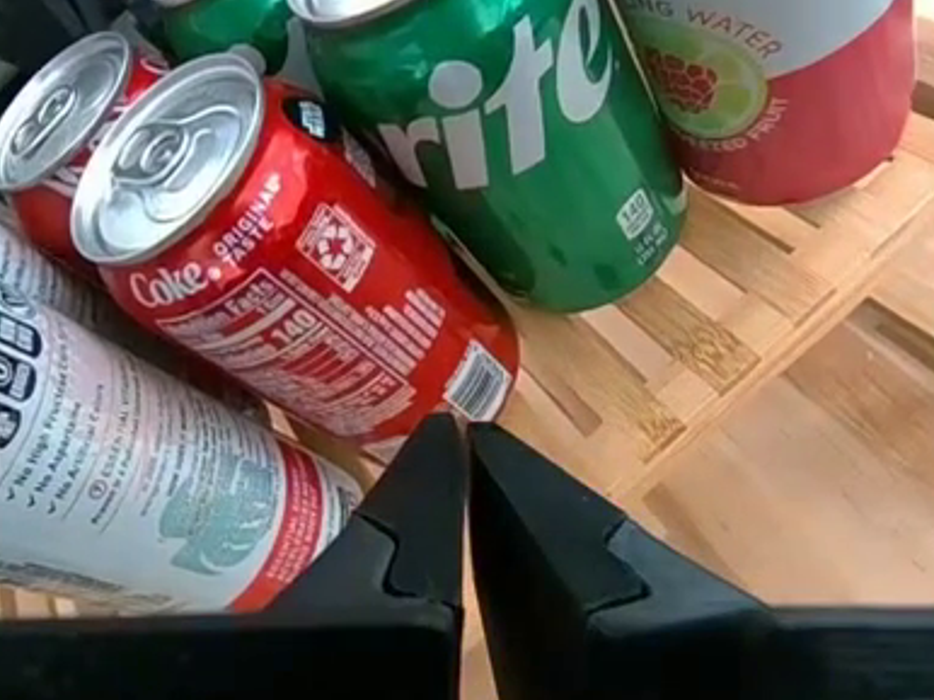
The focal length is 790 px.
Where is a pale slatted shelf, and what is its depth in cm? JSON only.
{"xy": [777, 291], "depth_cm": 21.4}
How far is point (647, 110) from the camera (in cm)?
19.8
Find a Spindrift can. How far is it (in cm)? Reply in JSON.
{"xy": [753, 23], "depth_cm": 16.6}
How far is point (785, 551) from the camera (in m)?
0.332
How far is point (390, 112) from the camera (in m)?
0.170
